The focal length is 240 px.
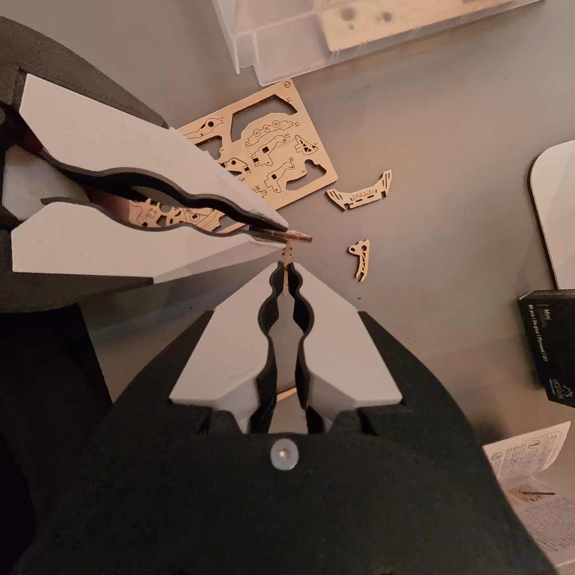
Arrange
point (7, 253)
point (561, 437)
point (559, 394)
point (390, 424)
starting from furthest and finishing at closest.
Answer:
point (559, 394), point (561, 437), point (7, 253), point (390, 424)

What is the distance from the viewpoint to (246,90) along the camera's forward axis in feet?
0.65

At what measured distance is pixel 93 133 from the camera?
8.5 cm

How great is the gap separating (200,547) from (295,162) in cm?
21.6

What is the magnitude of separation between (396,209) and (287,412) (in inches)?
7.77

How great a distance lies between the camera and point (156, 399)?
6.3 cm

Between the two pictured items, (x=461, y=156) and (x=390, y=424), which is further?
(x=461, y=156)

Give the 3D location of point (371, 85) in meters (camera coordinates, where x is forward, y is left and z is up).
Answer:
(0.204, -0.071, 0.171)

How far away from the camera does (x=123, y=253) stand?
9.1 centimetres

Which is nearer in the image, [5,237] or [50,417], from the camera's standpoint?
[5,237]

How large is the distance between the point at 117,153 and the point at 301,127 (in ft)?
0.51

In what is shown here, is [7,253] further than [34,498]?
No

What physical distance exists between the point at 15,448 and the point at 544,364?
17.16 inches

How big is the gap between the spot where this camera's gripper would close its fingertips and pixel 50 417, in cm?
22.6

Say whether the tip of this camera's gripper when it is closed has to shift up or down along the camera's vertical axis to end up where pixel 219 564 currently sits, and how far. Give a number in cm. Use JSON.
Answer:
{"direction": "down", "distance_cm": 5.7}

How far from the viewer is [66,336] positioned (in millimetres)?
194

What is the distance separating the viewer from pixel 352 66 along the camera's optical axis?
0.666 feet

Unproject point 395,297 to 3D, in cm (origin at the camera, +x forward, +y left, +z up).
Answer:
(20.9, -9.4, -0.9)

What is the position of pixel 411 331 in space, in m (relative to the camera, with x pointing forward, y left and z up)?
(0.211, -0.109, -0.038)

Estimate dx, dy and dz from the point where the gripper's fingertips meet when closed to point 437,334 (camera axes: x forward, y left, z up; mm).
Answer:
(59, -131, -56)

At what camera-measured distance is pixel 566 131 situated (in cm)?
21.5

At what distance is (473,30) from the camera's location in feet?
0.68

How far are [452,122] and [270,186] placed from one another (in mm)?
169

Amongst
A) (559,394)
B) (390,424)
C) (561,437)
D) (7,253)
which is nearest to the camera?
(390,424)

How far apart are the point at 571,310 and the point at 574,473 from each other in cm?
16.7

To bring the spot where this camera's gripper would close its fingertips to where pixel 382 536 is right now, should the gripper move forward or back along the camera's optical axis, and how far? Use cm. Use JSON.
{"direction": "back", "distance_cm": 11.3}

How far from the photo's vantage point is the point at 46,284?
0.08 meters
